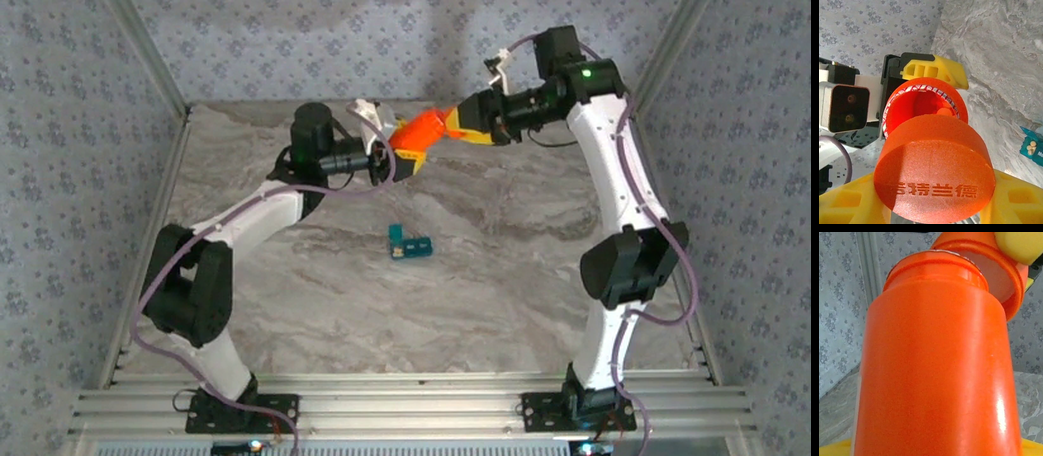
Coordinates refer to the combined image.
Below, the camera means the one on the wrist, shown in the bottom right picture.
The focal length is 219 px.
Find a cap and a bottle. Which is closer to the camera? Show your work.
Cap: pixel (1000, 274), depth ≈ 9.7 cm
Bottle: pixel (937, 387), depth ≈ 5.2 cm
Depths: 5.2 < 9.7
Closer to the camera: bottle
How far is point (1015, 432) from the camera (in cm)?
6.0
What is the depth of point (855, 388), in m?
0.589
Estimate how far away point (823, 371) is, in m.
0.557
